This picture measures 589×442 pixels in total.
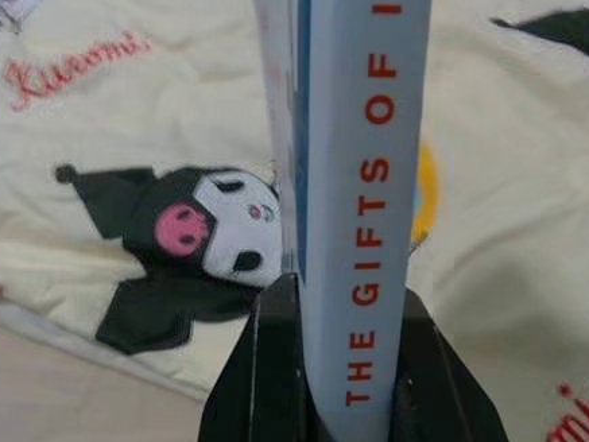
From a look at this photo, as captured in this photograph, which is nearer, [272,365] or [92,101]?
[272,365]

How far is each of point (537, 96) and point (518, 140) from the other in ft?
0.152

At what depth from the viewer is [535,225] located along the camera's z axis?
37.6 cm

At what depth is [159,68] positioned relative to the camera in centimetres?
48.6

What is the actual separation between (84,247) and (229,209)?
113mm

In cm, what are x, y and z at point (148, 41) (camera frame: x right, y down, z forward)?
(-13.1, -16.1, 50.2)

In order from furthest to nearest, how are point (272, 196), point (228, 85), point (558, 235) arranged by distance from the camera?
point (228, 85) → point (272, 196) → point (558, 235)

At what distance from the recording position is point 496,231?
378 mm

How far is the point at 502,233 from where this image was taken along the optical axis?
376 millimetres

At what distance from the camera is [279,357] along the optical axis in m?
0.073

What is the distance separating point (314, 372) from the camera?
0.223 ft

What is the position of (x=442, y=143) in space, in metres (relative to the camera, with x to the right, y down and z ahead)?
(0.110, -0.056, 0.417)

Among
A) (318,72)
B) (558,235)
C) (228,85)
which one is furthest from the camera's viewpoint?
(228,85)

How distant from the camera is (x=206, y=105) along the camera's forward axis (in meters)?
0.457

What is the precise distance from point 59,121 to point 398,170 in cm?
46.4

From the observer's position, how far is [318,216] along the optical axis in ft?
0.206

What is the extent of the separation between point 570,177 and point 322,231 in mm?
381

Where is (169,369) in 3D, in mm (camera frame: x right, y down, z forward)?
(-84, 101, 375)

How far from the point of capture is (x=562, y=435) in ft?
1.064

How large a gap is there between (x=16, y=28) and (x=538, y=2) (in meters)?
0.477

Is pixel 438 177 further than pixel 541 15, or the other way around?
pixel 541 15

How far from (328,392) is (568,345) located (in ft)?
1.036

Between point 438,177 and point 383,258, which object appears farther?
point 438,177
